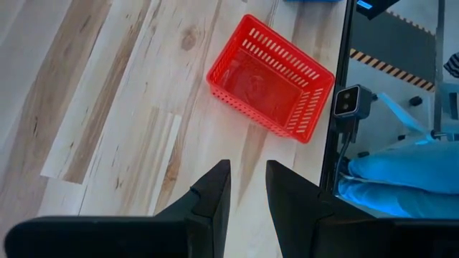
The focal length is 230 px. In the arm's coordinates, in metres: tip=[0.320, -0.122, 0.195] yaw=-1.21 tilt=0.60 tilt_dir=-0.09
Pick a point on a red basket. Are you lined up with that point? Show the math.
Red basket: at (267, 79)
Spot straight below the gripper: (193, 174)
Gap right in the picture: about 0.108 m
Gap up in the picture: about 0.144 m
Picture right, in the arm's axes = (cos(yaw), sin(yaw)) = (cos(-1.21), sin(-1.21)) = (0.353, -0.936)
Picture up, in the arm's axes = (-sin(yaw), cos(yaw)) = (0.936, 0.353)
Move = gap right * picture right + gap up * picture up = 0.108 * (0.353, -0.936) + 0.144 * (0.936, 0.353) = (0.173, -0.050) m
Goal = tip + move = (0.320, -0.122) + (0.173, -0.050) = (0.493, -0.172) m
Length of the move = sqrt(0.173^2 + (-0.050)^2) = 0.180 m
Lined up (within 0.02 m)? 0.180 >= 0.02, so no
